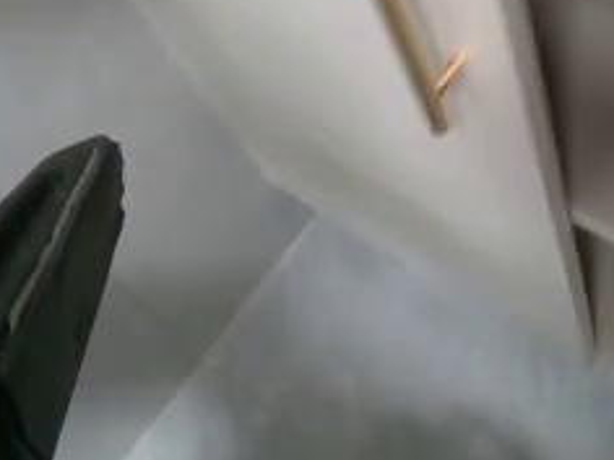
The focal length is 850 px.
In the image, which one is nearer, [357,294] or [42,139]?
[42,139]

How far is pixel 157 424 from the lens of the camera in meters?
1.099

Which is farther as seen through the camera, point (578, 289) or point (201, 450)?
point (201, 450)

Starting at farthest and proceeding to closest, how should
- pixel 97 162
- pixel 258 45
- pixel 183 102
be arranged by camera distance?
pixel 183 102 > pixel 258 45 > pixel 97 162

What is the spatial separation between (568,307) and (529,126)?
27.4cm

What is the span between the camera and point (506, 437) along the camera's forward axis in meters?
0.913

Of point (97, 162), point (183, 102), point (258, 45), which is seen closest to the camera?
point (97, 162)

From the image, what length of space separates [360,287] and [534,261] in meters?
0.420

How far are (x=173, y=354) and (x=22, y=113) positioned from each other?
39.9 centimetres

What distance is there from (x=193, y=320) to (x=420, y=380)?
0.920 ft

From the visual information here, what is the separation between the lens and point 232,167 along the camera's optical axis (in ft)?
3.165

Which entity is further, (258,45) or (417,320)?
(417,320)

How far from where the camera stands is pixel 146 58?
80.7 centimetres

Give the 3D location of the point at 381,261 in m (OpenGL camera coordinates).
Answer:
(0.093, -0.037, -1.048)

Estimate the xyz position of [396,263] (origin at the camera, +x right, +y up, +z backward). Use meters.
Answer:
(0.111, -0.039, -1.038)

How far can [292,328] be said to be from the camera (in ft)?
3.485

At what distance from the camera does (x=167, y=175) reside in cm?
90.5

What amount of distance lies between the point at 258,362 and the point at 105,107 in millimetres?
400

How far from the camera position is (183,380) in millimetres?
1090

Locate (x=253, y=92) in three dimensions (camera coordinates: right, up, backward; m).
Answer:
(-0.045, 0.122, -0.751)

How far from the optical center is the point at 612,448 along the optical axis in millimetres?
866

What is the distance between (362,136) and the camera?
65.3cm

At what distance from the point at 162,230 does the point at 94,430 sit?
0.877 ft
